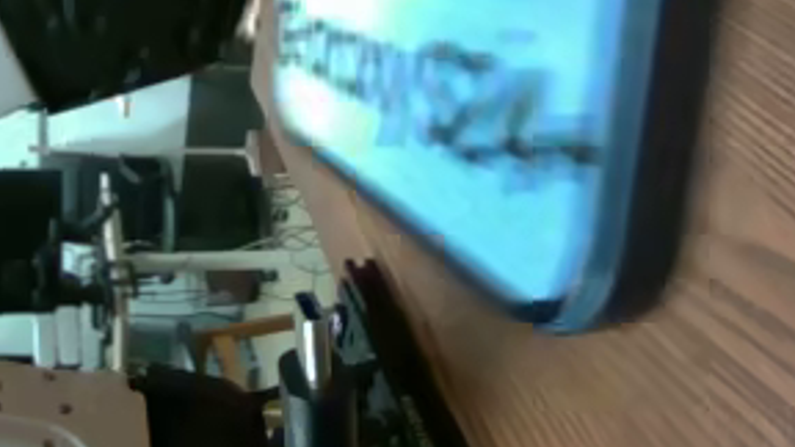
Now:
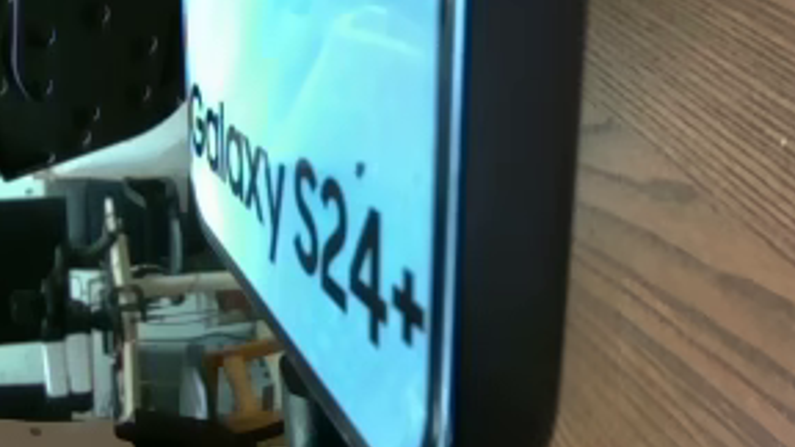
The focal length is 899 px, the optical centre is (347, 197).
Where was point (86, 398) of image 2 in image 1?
[74, 371]
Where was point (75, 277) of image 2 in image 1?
[68, 250]
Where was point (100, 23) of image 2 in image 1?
out of view
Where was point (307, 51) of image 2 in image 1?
out of view
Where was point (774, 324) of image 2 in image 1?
[790, 290]
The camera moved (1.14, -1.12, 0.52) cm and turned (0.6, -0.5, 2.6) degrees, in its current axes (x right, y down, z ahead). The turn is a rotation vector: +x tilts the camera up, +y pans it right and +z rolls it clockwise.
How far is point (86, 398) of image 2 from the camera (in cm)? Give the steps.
Same point in image 1: (74, 371)
Lens distortion: small
Without the rotation = (74, 371) rotated by (-0.6, 0.5, -2.6) degrees = (90, 392)
Shift in y = 392 - 398 = -6 px, too small to triangulate
Depth ≈ 226.9 cm
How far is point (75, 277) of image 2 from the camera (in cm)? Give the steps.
Same point in image 1: (68, 250)
Lens distortion: small
Without the rotation = (68, 250) rotated by (-0.6, 0.5, -2.6) degrees = (79, 272)
Shift in y = 272 - 277 = -5 px, too small to triangulate
Depth ≈ 230.4 cm
